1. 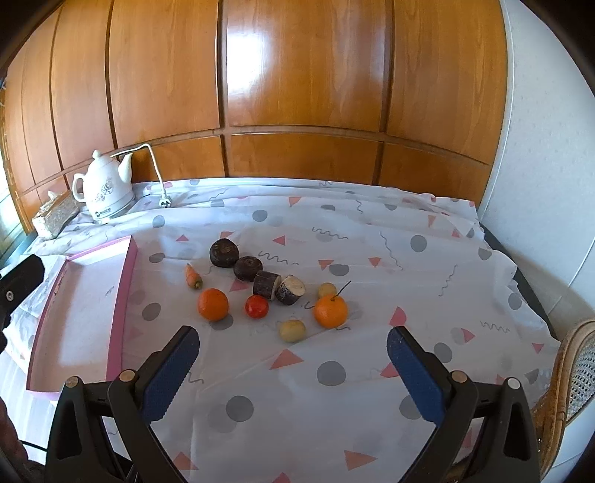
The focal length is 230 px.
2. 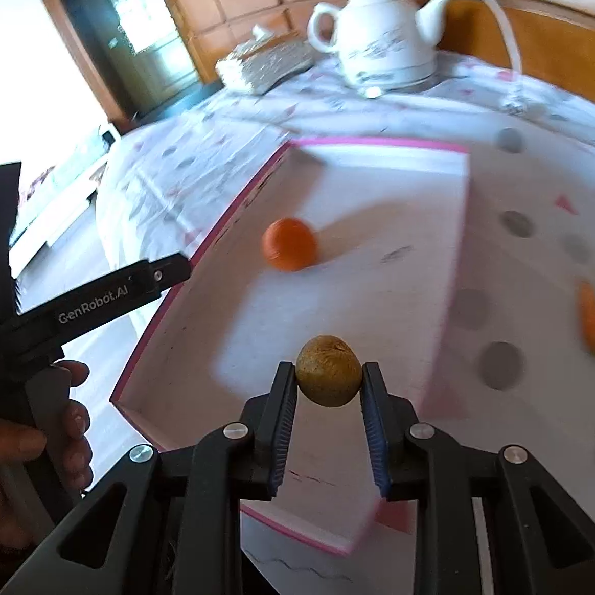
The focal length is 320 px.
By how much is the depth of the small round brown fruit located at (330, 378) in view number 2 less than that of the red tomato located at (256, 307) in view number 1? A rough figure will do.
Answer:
161 millimetres
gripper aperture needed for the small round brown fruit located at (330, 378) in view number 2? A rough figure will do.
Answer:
23 millimetres
